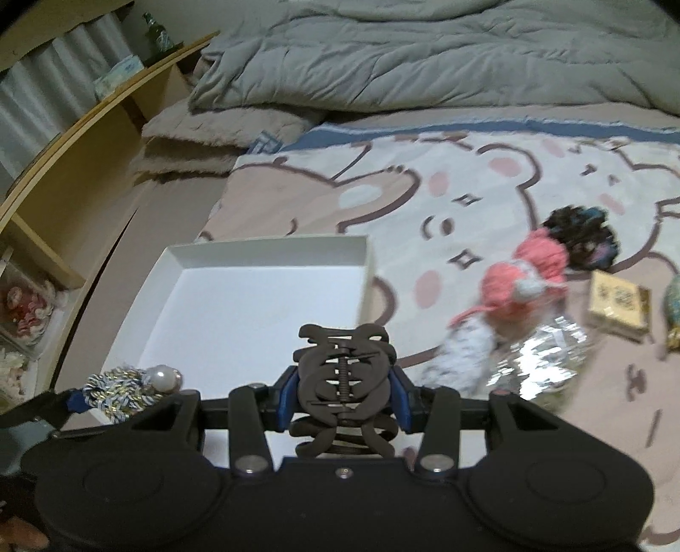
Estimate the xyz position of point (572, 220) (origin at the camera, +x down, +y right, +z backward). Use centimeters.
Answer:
(-7.6, 23.0, -25.7)

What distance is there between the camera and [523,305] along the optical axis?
22.4cm

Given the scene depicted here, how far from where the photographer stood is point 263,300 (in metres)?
0.377

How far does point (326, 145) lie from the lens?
51.7 centimetres

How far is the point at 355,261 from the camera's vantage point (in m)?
0.362

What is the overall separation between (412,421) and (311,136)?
562 mm

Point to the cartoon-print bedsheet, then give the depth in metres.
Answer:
(468,178), 0.391 metres

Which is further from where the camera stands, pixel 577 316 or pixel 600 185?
pixel 600 185

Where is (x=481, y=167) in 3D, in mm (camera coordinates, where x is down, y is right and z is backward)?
(-180, 190, -393)

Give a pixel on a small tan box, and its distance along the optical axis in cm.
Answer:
(619, 304), 21.5 cm

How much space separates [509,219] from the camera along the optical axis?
33.7 cm

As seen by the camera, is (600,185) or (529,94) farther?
(529,94)

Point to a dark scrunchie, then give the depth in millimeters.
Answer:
(582, 236), 256 millimeters

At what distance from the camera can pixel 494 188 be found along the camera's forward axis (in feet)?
1.212

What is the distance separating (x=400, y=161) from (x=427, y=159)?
4.3 centimetres

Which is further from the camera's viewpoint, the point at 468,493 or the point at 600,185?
the point at 600,185

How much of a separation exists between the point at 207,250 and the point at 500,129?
1.633 ft

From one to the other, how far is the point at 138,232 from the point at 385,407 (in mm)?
730

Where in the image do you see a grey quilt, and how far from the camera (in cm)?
(425, 55), 52.6 cm

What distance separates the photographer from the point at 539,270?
25.0cm

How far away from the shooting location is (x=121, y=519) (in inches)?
1.26
